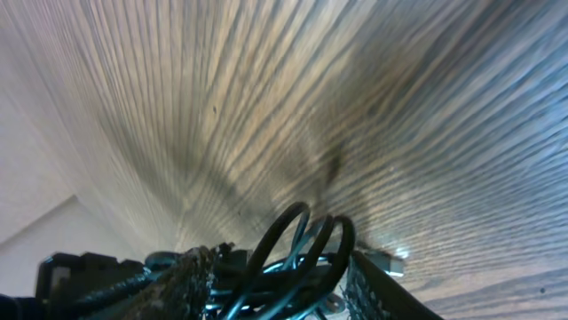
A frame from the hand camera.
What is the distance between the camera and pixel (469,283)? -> Relative to the camera, pixel (469,283) sits at a depth of 14.1 centimetres.
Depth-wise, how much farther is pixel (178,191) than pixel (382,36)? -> The range offset of pixel (178,191) beyond pixel (382,36) is 20.2 centimetres.
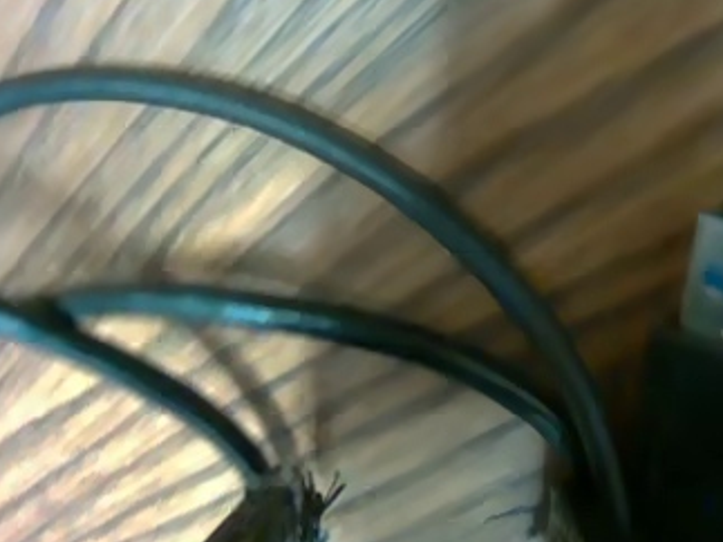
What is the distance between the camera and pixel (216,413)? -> Relative to the camera, pixel (216,413) sits at a depth of 11.1 centimetres.
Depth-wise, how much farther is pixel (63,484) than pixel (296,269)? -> The range offset of pixel (63,484) beyond pixel (296,269) is 3.4 centimetres.
